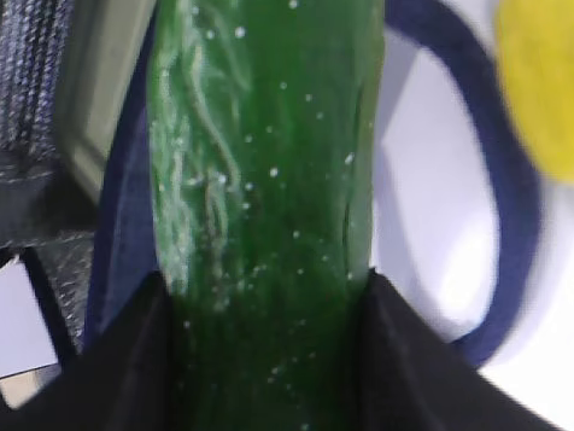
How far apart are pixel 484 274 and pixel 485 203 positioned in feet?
0.085

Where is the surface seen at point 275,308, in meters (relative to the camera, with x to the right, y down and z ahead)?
(-0.002, 0.015, 0.096)

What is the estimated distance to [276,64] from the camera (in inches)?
3.49

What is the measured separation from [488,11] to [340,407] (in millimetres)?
155

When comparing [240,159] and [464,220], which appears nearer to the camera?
[240,159]

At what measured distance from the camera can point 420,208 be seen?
0.776ft

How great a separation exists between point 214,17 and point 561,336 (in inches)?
6.62

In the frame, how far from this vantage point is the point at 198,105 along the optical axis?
91 mm

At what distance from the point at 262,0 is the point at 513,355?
0.567ft

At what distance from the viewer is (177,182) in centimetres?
9.5

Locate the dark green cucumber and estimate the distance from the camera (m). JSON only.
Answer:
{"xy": [268, 162], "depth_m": 0.091}

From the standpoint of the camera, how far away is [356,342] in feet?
0.356

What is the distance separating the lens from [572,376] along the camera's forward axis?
0.658ft

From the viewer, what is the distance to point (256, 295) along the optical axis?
95 millimetres

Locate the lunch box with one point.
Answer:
[112,54]

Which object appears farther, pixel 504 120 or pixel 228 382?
pixel 504 120

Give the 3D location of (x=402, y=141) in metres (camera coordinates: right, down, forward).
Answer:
(0.046, -0.030, 0.237)

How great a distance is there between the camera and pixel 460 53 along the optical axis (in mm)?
208
